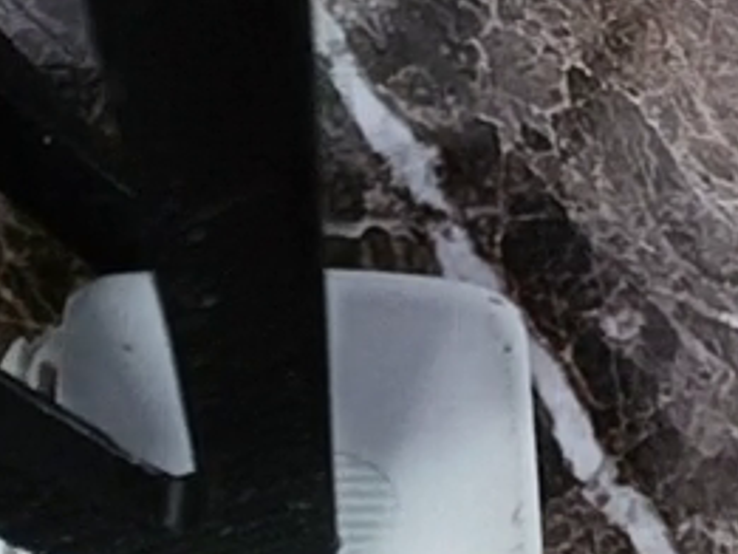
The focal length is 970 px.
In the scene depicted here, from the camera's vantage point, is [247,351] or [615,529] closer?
[247,351]

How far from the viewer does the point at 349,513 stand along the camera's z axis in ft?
0.303

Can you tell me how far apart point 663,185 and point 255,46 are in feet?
0.346

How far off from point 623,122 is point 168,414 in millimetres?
84

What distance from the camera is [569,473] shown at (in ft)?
0.390

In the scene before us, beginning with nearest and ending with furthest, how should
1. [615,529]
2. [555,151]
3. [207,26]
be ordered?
[207,26], [615,529], [555,151]

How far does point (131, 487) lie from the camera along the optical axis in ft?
0.239

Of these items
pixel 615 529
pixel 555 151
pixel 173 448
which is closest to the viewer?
pixel 173 448

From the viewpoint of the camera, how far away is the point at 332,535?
3.11 inches

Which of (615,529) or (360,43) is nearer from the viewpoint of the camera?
(615,529)

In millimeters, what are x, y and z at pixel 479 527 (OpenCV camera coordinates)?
(11, 25, 94)

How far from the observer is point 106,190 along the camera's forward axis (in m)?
0.104

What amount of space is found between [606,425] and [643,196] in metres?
0.035

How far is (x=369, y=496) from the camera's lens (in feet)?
0.306

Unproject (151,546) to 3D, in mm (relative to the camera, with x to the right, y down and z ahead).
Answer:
(-17, 22, 74)

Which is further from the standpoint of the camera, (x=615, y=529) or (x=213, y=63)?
(x=615, y=529)

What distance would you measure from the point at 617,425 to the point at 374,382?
41 millimetres

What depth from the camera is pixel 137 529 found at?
72mm

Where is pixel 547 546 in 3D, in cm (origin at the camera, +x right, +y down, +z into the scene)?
(2.2, 3.3, 11.5)

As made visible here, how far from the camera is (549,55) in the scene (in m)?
0.144

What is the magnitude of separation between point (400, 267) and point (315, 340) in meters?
0.064

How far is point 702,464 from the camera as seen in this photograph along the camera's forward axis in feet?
0.401

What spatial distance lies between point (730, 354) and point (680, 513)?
24mm
